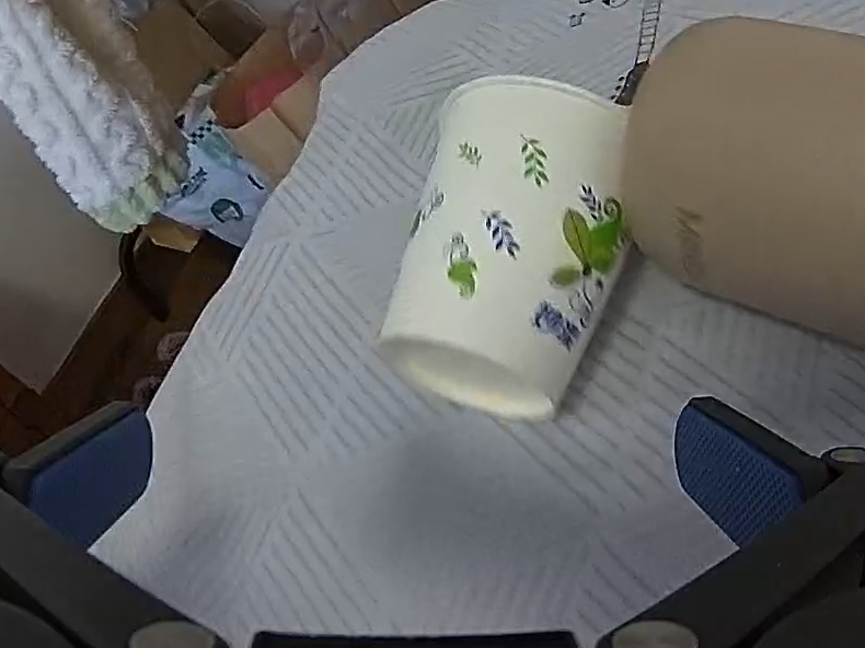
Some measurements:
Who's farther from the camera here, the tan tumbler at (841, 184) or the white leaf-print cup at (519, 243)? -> The white leaf-print cup
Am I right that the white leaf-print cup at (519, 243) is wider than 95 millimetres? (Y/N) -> N
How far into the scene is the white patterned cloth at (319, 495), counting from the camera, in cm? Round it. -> About 24 centimetres
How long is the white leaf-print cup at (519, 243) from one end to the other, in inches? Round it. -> About 4 inches
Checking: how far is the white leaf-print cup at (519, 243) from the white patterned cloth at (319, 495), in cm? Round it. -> About 10 centimetres
